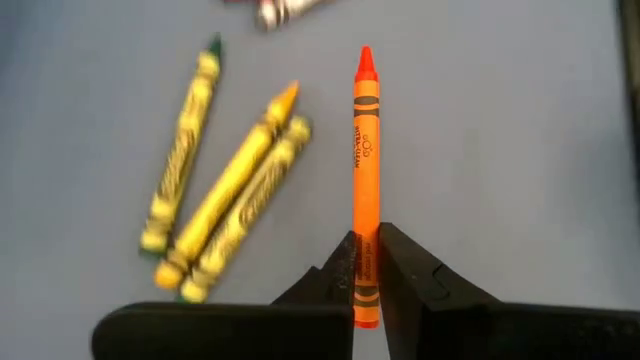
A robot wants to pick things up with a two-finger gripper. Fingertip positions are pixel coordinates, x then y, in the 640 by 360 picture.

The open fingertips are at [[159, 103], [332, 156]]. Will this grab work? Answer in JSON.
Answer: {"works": true}

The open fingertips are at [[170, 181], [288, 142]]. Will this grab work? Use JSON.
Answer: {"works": false, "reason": "too_narrow"}

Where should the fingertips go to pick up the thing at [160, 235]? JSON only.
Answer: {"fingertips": [[145, 144], [316, 188]]}

